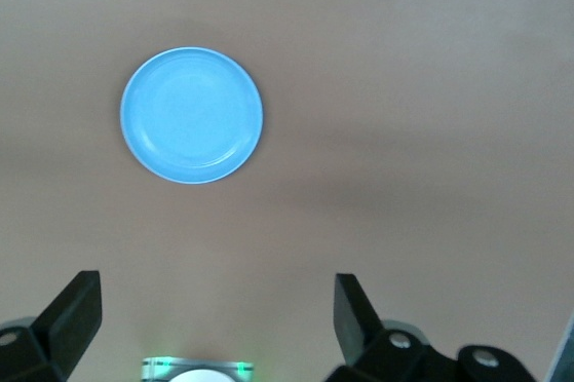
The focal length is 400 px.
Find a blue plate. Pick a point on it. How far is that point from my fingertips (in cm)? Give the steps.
Where the fingertips would meet: at (221, 281), depth ≈ 16.4 cm
Blue plate: at (191, 114), depth ≈ 58.0 cm
Forward = object depth − fingertip depth = 58.0 − 16.4 = 41.6 cm
Right of the fingertips ≈ -7.1 cm
Down from the fingertips ≈ -9.3 cm
Straight-line distance = √(forward² + right² + down²) = √(41.6² + (-7.1)² + (-9.3)²) = 43.2 cm
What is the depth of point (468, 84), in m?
0.60
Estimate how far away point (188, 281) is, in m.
0.66
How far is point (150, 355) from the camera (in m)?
0.69
